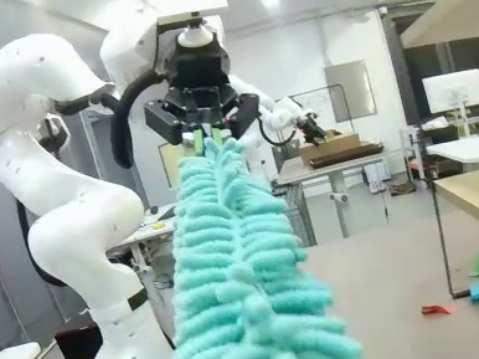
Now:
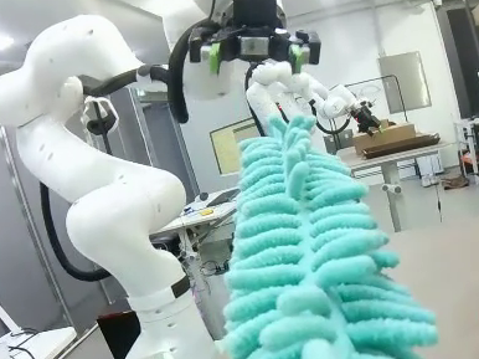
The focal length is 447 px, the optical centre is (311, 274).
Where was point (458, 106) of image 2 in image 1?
[404, 113]
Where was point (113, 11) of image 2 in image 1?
[66, 27]
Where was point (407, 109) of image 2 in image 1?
[353, 118]
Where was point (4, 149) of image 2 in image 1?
out of view
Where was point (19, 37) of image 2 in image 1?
out of view
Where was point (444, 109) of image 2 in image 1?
[390, 117]
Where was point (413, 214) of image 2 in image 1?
[361, 220]
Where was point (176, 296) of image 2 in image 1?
[133, 308]
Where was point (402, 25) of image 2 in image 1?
[347, 34]
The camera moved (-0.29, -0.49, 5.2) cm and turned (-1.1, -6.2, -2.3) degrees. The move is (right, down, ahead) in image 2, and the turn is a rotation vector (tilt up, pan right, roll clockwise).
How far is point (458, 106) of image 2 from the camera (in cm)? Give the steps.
Match in image 1: (404, 113)
Lens distortion: too large to triangulate
Depth ≈ 591.5 cm
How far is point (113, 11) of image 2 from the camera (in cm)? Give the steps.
Match in image 1: (66, 27)
Lens distortion: too large to triangulate
Depth ≈ 323.0 cm
